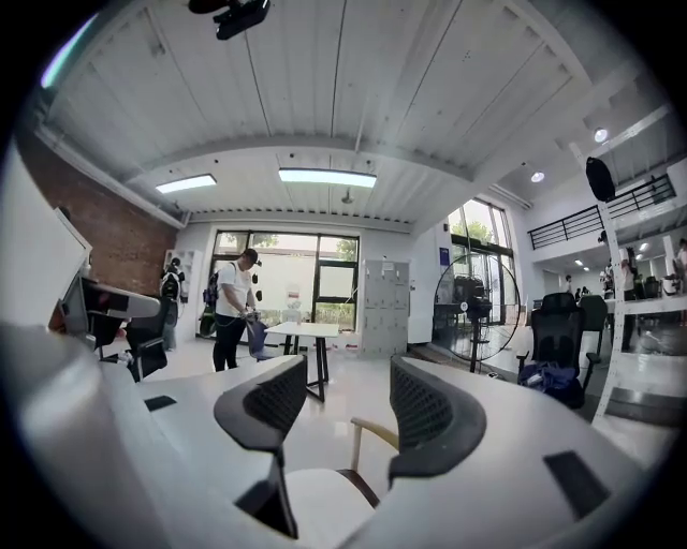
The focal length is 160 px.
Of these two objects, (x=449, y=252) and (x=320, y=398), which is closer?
(x=320, y=398)

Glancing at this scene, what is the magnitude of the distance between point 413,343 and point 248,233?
4.625m

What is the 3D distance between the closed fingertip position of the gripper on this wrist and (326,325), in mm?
2112

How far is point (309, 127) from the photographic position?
1475 millimetres

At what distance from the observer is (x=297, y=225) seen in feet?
11.868

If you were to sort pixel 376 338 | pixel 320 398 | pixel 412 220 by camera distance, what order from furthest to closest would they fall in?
1. pixel 412 220
2. pixel 376 338
3. pixel 320 398

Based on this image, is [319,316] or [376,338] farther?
[319,316]

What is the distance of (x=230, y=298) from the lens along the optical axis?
1.625 m

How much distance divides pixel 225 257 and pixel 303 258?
2011 millimetres

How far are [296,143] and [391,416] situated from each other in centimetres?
312.3

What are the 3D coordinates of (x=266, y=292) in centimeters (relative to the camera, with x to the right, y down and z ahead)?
(-192.4, 37.9, 355.3)

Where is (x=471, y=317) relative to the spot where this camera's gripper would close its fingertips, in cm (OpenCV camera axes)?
(96.9, 27.7, 97.8)

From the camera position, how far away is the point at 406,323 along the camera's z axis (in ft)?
10.285

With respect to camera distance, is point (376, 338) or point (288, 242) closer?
point (376, 338)

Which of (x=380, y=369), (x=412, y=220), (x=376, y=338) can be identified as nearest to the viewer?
(x=380, y=369)

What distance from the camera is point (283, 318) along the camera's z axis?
9.733 feet

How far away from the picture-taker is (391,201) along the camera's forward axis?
296.9 centimetres

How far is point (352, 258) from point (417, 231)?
1.717 meters

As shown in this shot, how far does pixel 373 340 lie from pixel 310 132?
11.257 feet

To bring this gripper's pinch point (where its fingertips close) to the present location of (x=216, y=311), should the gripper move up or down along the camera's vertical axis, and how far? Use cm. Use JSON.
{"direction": "down", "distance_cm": 37.1}

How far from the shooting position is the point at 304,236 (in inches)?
151.76

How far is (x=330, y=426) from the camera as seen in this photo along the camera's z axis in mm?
1120

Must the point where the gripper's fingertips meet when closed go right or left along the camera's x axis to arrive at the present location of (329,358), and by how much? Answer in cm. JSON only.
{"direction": "left", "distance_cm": 37.5}

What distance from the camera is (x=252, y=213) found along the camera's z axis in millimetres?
3330

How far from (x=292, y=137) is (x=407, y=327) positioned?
3653mm

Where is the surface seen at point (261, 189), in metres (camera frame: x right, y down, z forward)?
(-1.643, -1.626, 2.621)

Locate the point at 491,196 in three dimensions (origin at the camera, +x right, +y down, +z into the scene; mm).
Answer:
(5347, -2997, 4620)
